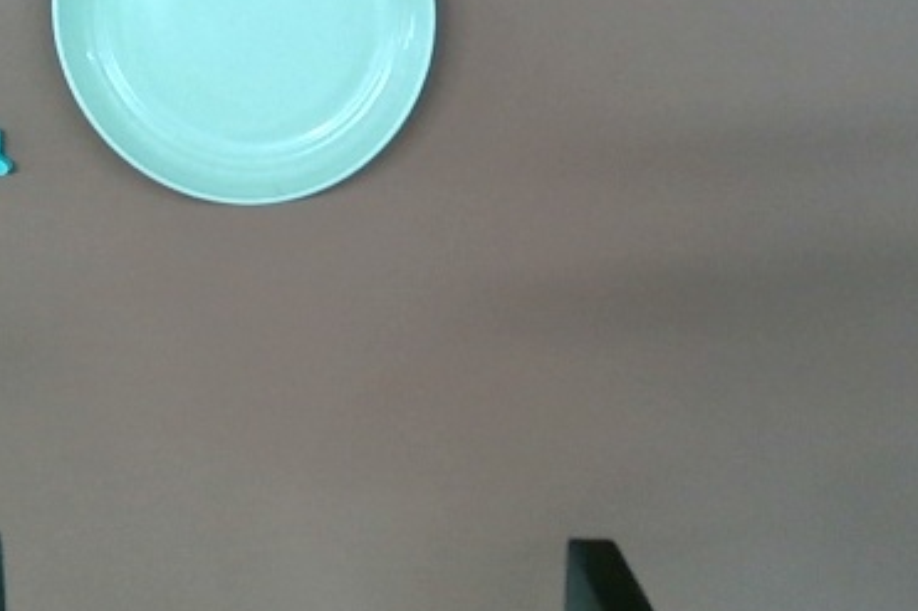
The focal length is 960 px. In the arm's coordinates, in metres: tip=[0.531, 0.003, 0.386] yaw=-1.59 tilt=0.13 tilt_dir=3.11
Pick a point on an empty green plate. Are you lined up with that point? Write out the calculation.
Empty green plate: pixel (241, 13)
Spot straight below the gripper: (331, 152)
Gap right in the image ≈ -0.047 m
Gap up in the image ≈ 0.075 m
Image right, in the arm's axes = (cos(yaw), sin(yaw)) = (cos(-1.59), sin(-1.59)) = (-0.019, -1.000)
Image up, in the arm's axes = (-sin(yaw), cos(yaw)) = (1.000, -0.019)
Move = gap right × image right + gap up × image up = -0.047 × (-0.019, -1.000) + 0.075 × (1.000, -0.019) = (0.076, 0.046) m
New position = tip + move = (0.531, 0.003) + (0.076, 0.046) = (0.607, 0.049) m
Length of the move = √(0.076² + 0.046²) = 0.089 m
Lined up (within 0.02 m)? 0.089 ≥ 0.02, so no
